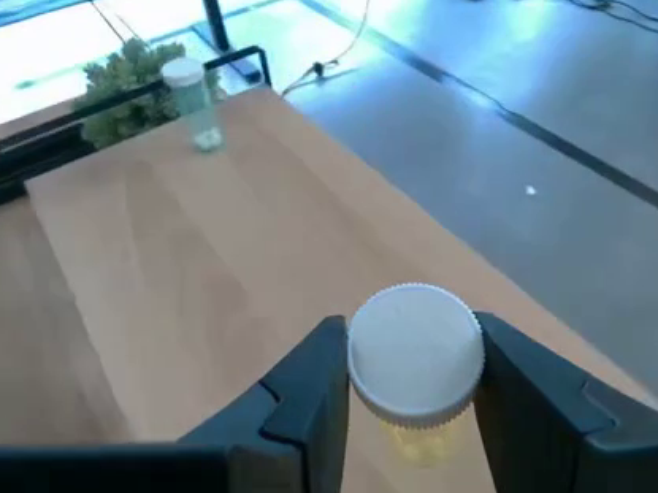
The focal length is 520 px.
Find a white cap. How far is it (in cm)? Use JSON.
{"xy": [414, 349], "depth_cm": 9.3}
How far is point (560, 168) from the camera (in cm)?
181.7
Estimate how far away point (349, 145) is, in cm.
198.6
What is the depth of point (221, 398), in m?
0.24
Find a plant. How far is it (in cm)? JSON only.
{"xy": [133, 65], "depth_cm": 49.7}
